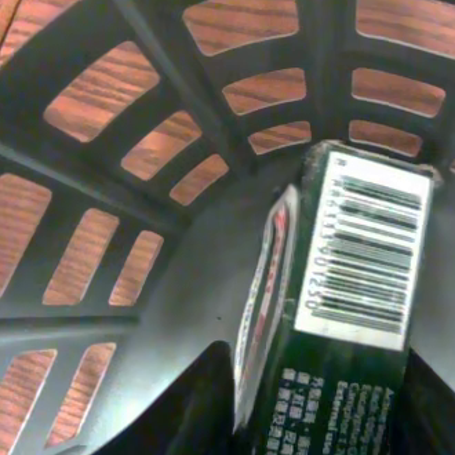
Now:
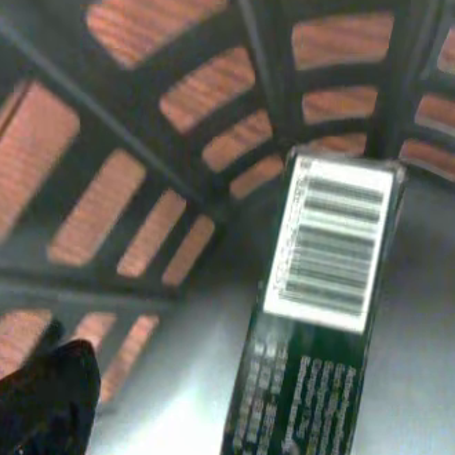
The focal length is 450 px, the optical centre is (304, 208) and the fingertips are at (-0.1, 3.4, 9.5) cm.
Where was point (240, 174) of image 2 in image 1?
[181, 178]
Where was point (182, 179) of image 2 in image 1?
[107, 196]
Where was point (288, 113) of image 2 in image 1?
[214, 106]
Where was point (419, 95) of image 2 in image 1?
[349, 71]
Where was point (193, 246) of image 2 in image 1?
[144, 262]
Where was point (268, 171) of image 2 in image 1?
[216, 171]
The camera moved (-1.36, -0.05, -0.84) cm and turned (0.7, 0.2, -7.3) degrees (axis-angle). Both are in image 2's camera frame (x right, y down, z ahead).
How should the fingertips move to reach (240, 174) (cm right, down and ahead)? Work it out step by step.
Same point in image 1: (181, 178)
Lens distortion: small
Without the rotation = (181, 178) rotated by (-0.7, -0.2, 7.3) degrees = (184, 168)
Disparity in x = 184 - 240 = -56 px
Pixels from centre = 184 - 304 = -120 px
Depth = (focal length × move right - pixels from centre × move ahead) / disparity = (450 × (-1.36) - (-120) × (-0.84)) / (-56) = (-612 - 100.8) / (-56) = -712.8 / (-56) = 12.7 cm
Right of the camera = (x - centre x) × depth / focal length = (240 - 304) × 12.7 / 450 = -1.8 cm
Down from the camera = (y - centre y) × depth / focal length = (174 - 208) × 12.7 / 450 = -1.0 cm
Offset = (right, down, depth) - fingertips = (-1.8, -1.0, 12.7) - (-0.1, 3.4, 9.5) = (-1.7, -4.4, 3.2) cm
Between the fingers? no
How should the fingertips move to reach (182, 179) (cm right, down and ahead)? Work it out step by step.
Same point in image 1: (107, 196)
Lens distortion: small
Without the rotation = (107, 196) rotated by (-0.7, -0.2, 7.3) degrees = (108, 176)
Disparity in x = 108 - 182 = -74 px
Pixels from centre = 108 - 304 = -196 px
Depth = (focal length × move right - pixels from centre × move ahead) / disparity = (450 × (-1.36) - (-196) × (-0.84)) / (-74) = (-612 - 164.64) / (-74) = -776.64 / (-74) = 10.5 cm
Right of the camera = (x - centre x) × depth / focal length = (182 - 304) × 10.5 / 450 = -2.8 cm
Down from the camera = (y - centre y) × depth / focal length = (179 - 208) × 10.5 / 450 = -0.7 cm
Offset = (right, down, depth) - fingertips = (-2.8, -0.7, 10.5) - (-0.1, 3.4, 9.5) = (-2.7, -4.1, 1.0) cm
Between the fingers? no
